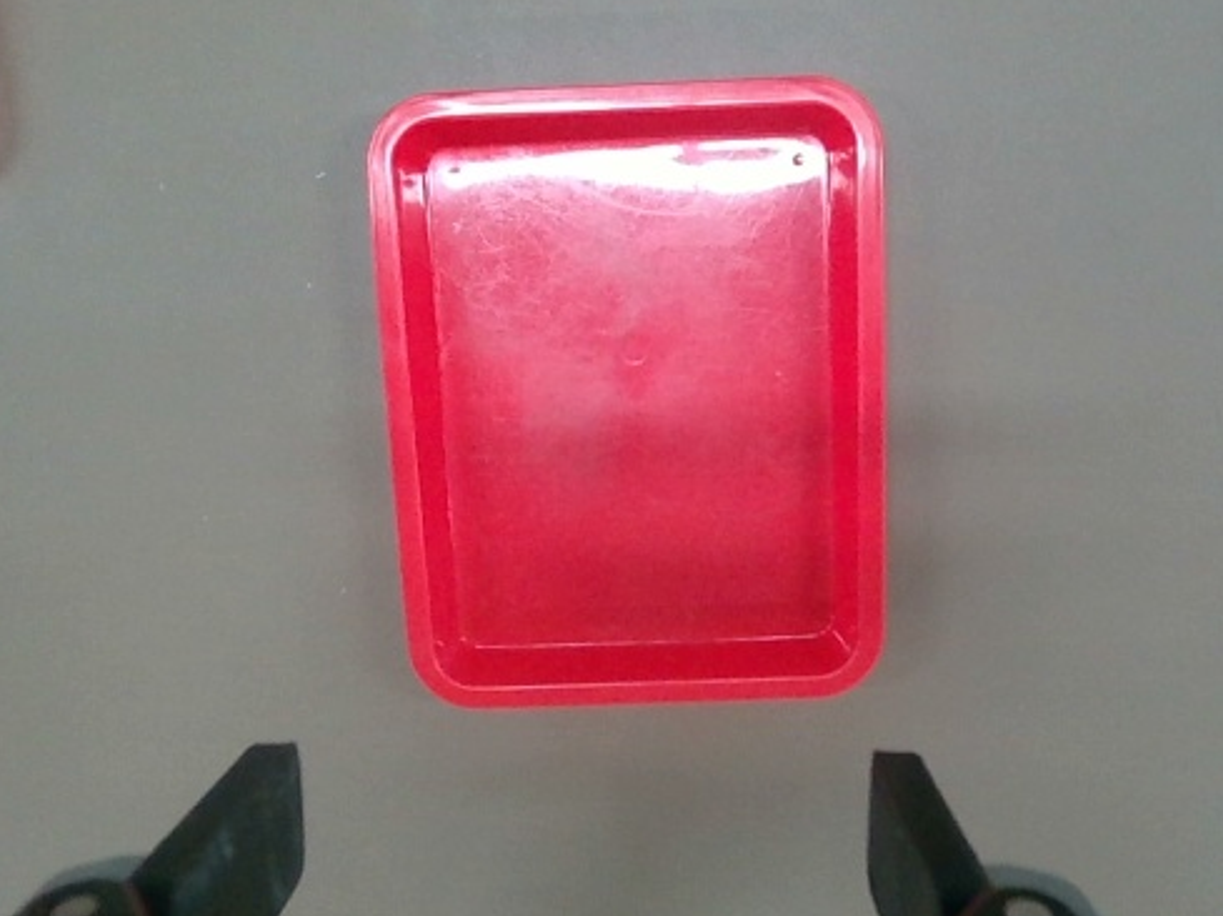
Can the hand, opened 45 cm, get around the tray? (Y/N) Y
